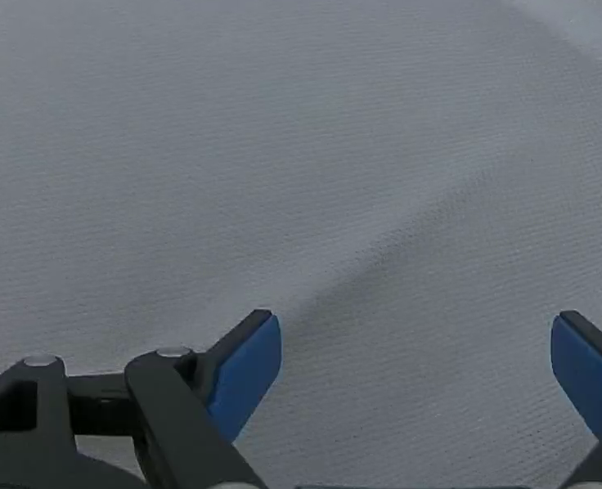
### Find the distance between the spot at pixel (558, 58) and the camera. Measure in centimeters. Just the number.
29.9

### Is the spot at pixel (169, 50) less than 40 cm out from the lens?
Yes.

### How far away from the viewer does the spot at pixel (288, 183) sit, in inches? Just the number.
9.9

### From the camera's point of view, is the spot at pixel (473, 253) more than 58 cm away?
No.

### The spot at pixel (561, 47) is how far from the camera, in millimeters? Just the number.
302

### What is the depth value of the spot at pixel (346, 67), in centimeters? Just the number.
27.8

